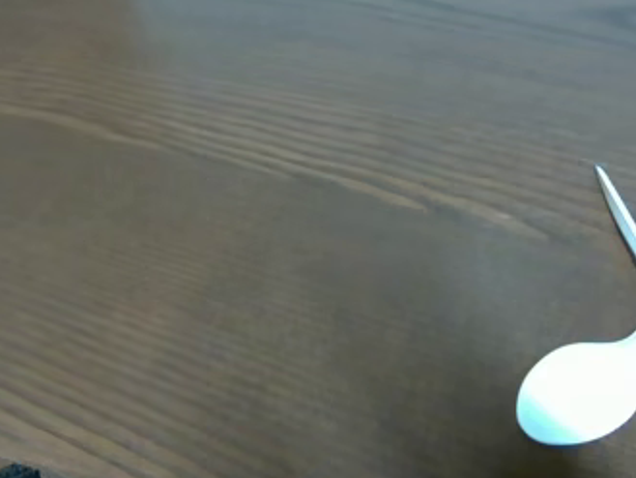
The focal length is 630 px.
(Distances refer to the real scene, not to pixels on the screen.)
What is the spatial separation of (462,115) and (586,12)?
0.554 feet

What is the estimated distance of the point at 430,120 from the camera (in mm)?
382

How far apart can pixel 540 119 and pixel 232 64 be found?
0.685ft

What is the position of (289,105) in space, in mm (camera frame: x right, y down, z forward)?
(-18, -84, 404)

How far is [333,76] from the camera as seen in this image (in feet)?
1.397

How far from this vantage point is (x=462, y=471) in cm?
22.3

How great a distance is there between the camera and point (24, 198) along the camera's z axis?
353mm

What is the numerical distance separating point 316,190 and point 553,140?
0.142m

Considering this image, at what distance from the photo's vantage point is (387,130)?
37.8 cm

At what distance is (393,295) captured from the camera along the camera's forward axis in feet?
0.938

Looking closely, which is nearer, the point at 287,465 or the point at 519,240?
the point at 287,465

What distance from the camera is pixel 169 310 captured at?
28.8cm

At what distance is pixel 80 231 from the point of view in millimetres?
330

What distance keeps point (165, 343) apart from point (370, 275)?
98mm

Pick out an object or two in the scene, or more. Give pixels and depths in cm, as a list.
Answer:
- spoons [584,395]: 22.7 cm
- table [99,221]: 33.4 cm

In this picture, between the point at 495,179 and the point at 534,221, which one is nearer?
the point at 534,221

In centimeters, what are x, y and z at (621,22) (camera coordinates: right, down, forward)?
(22.1, -15.7, 45.8)

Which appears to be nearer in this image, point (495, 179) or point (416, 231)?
point (416, 231)
